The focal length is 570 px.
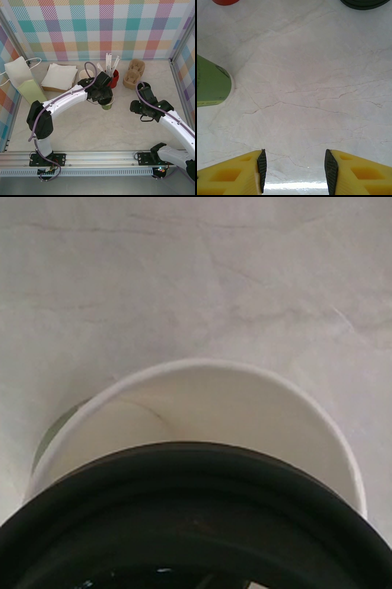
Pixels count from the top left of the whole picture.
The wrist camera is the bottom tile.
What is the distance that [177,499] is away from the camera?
8.8cm

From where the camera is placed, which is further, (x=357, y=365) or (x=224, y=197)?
(x=357, y=365)

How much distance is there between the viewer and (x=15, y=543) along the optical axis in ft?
0.295

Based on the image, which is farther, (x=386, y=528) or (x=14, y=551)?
(x=386, y=528)

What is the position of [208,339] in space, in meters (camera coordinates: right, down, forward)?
(0.006, -0.023, 0.250)

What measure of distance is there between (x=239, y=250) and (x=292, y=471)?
17.9 centimetres

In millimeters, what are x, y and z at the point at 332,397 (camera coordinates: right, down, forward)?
(65, 2, 273)

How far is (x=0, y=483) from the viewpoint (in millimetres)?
220

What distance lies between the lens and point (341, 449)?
14.5 cm

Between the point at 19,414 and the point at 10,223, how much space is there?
0.242ft

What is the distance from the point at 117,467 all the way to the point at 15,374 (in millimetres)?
145

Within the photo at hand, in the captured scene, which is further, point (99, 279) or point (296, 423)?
point (99, 279)

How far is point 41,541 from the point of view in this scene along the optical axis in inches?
3.54

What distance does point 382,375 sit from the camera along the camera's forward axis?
0.929 ft

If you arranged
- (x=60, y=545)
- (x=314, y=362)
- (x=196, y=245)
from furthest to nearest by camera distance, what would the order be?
1. (x=314, y=362)
2. (x=196, y=245)
3. (x=60, y=545)

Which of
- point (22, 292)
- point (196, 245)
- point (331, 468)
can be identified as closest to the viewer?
point (331, 468)

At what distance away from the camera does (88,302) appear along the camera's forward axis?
0.231 m

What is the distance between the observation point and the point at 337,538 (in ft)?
0.306

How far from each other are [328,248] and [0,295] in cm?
14.9

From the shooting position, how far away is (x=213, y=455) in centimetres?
9.1

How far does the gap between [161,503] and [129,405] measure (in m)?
0.148

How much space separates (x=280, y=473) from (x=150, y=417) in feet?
0.491

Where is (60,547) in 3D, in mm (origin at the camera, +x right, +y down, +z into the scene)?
(-20, 23, 84)
